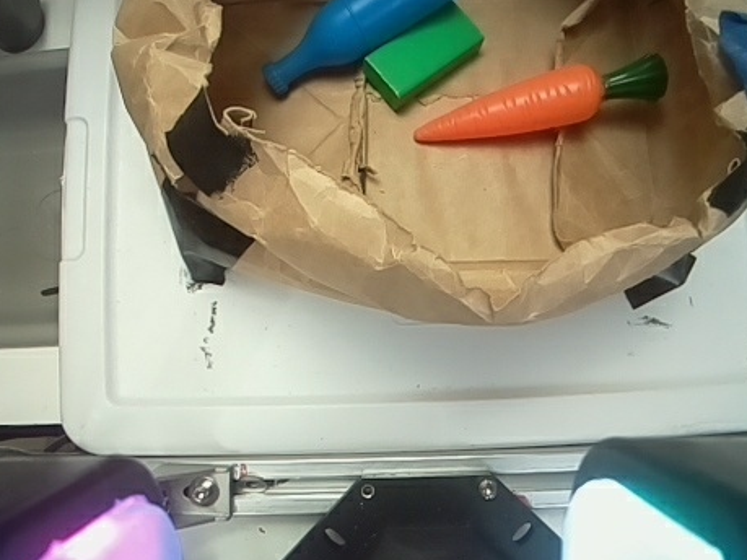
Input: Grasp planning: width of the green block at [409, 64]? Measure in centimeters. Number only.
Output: 3
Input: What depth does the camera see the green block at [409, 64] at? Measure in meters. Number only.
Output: 0.28
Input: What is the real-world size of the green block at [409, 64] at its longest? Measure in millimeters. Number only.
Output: 64
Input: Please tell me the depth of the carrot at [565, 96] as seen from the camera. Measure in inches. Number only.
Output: 10
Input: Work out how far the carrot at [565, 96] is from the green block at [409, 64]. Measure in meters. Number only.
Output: 0.08
